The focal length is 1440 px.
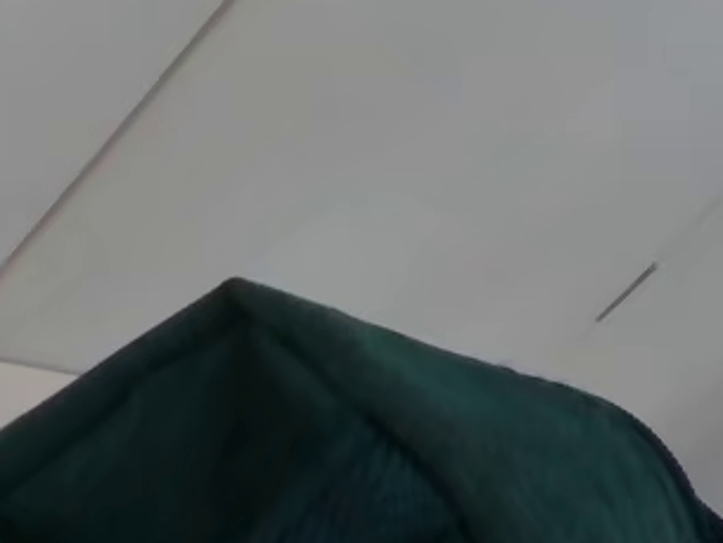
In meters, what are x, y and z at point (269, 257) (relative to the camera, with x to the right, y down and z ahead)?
(-0.037, -0.006, 0.573)

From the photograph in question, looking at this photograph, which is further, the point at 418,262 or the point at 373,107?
the point at 418,262

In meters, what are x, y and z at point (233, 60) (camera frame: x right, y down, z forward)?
(-0.042, -0.070, 0.476)

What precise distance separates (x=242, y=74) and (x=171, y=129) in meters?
0.030

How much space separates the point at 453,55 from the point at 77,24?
16.3 centimetres

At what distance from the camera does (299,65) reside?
496mm

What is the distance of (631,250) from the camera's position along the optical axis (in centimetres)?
73.9

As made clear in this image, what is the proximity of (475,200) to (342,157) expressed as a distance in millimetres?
94

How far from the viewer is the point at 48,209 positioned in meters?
0.482

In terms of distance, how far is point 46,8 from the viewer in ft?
1.365

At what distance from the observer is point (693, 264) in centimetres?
79.2

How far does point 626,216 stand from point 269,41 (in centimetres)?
28.6

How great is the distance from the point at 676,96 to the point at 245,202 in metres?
0.219

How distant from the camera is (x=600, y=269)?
0.738 meters

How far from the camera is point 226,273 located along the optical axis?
1.859 ft

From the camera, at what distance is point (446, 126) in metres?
0.571

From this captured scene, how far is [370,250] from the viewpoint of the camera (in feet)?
1.999

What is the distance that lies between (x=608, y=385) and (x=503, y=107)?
31.5cm

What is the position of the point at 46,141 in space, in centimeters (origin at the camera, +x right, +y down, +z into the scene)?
(-10.1, -4.2, 45.7)
